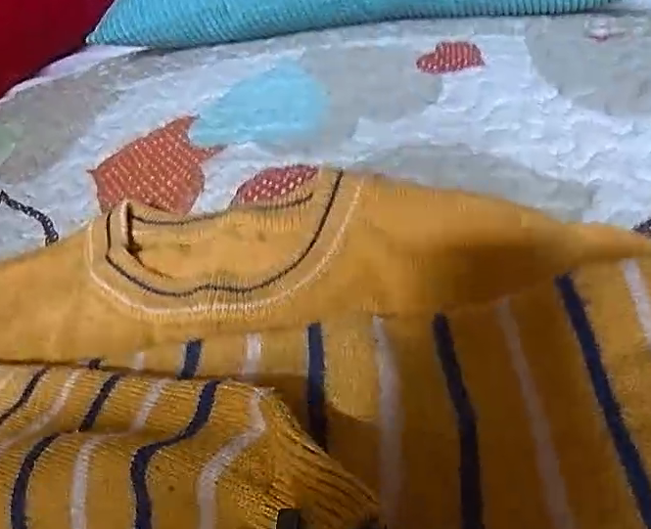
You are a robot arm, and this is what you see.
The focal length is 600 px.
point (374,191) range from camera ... 0.25 m
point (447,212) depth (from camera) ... 0.23 m
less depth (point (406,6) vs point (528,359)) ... point (528,359)
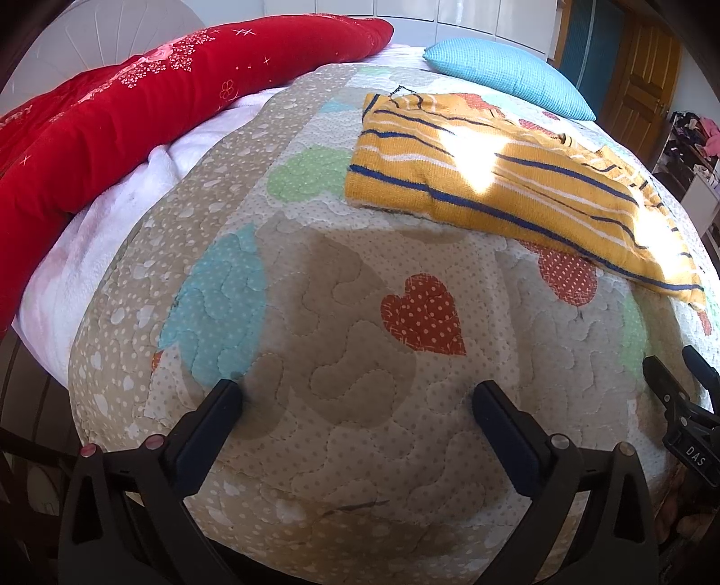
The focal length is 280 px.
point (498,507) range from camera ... 0.08 m
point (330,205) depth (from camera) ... 0.18 m
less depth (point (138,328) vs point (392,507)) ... point (392,507)
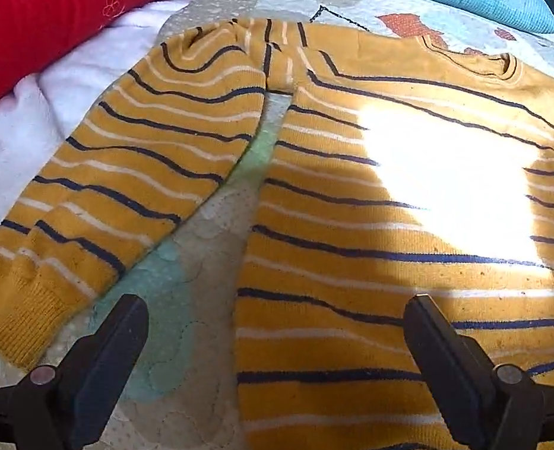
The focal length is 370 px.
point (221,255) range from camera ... 0.20 m
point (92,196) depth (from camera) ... 0.20 m
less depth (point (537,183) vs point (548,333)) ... point (548,333)
